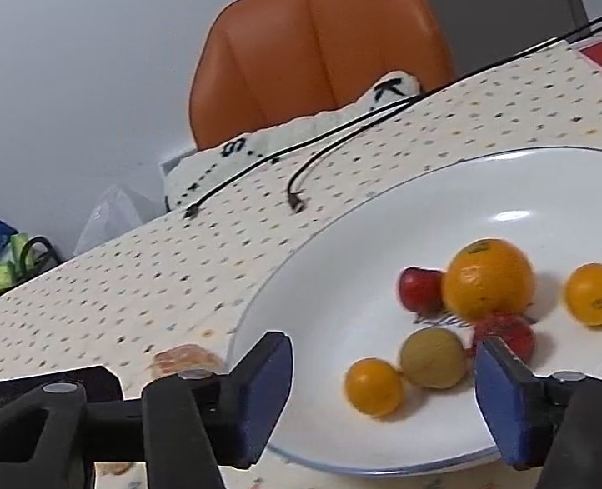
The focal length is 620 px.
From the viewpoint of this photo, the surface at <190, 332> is 399 mm away.
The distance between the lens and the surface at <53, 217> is 2000 mm.
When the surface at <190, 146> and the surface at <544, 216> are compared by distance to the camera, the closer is the surface at <544, 216>.
